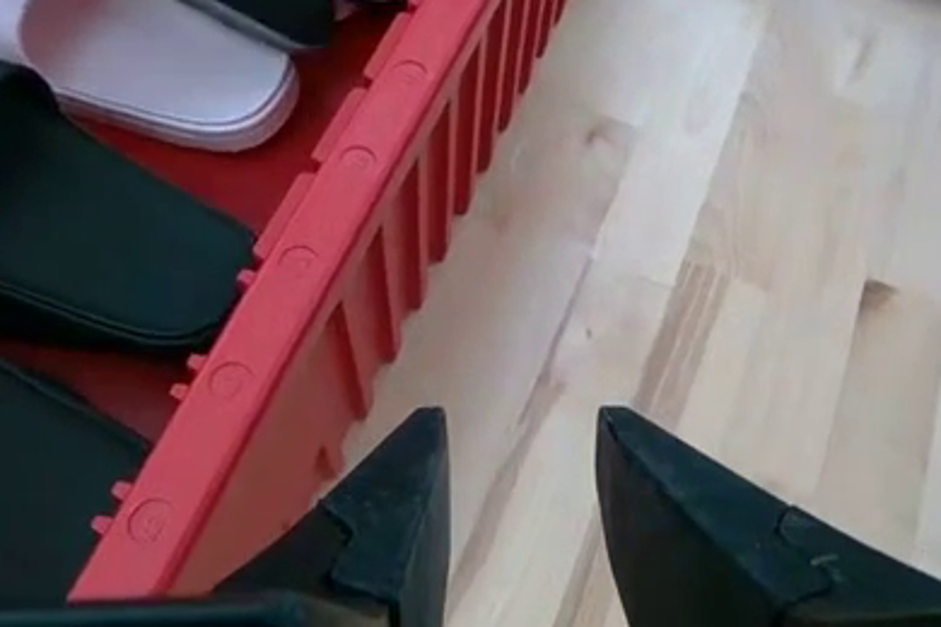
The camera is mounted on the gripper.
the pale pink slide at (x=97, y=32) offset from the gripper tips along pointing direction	35 cm.
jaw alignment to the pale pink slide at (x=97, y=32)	20 cm to the left, 5 cm up.
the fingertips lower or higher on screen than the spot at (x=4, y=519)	Higher.
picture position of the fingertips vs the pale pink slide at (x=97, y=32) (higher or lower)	Lower.
